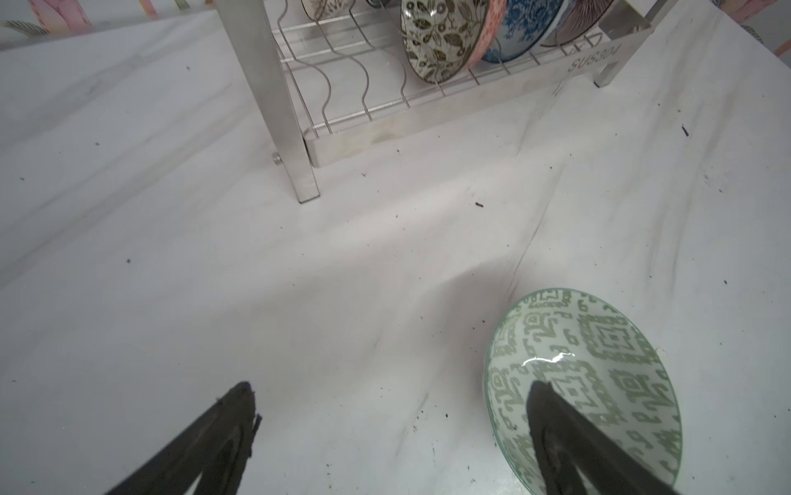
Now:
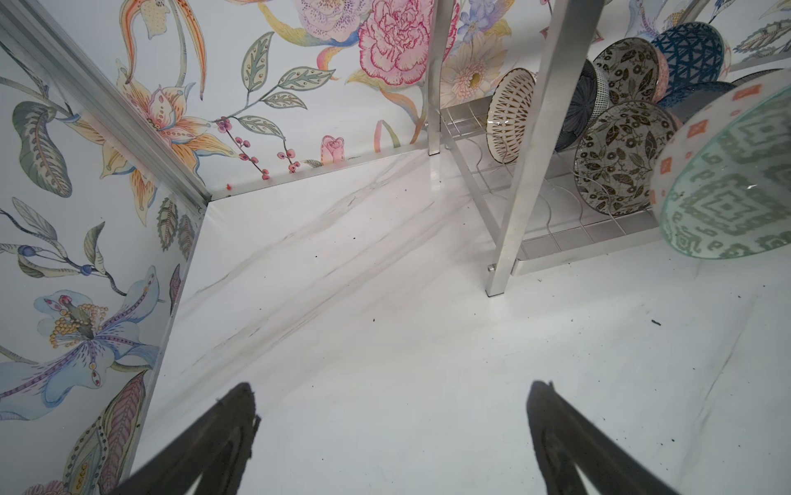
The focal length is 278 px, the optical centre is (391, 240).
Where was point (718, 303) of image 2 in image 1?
[533, 176]
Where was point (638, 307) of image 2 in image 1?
[464, 190]
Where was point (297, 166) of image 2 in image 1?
out of view
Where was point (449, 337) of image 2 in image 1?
[245, 263]
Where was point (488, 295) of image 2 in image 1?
[300, 201]
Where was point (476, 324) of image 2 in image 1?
[282, 240]
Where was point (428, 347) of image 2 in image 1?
[215, 282]
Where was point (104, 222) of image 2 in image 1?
out of view
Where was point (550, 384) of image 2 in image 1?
[368, 293]
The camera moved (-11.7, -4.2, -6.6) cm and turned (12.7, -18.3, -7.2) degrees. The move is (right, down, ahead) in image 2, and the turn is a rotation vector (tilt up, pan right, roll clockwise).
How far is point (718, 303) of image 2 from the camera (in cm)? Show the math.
Match in image 1: (533, 176)
Lens distortion: small
With the camera's turn undone = (533, 176) rotated by (-12.7, 18.3, 7.2) degrees = (672, 260)
Shift in x = 672 - 718 = -46 px
Pixels from centre = 672 - 391 = 281 px
Depth = (focal length * move right - pixels from centre * move ahead) / shift = (278 * (-11.7) - 281 * (-6.6)) / (-46) = (-3252.6 - (-1854.6)) / (-46) = -1398 / (-46) = 30.4 cm
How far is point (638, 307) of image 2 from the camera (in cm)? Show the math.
Match in image 1: (464, 190)
Lens distortion: small
With the camera's turn undone = (464, 190) rotated by (-12.7, 18.3, 7.2) degrees = (573, 267)
Shift in x = 573 - 638 = -65 px
Pixels from centre = 573 - 391 = 182 px
Depth = (focal length * move right - pixels from centre * move ahead) / shift = (278 * (-11.7) - 182 * (-6.6)) / (-65) = (-3252.6 - (-1201.2)) / (-65) = -2051.4 / (-65) = 31.6 cm
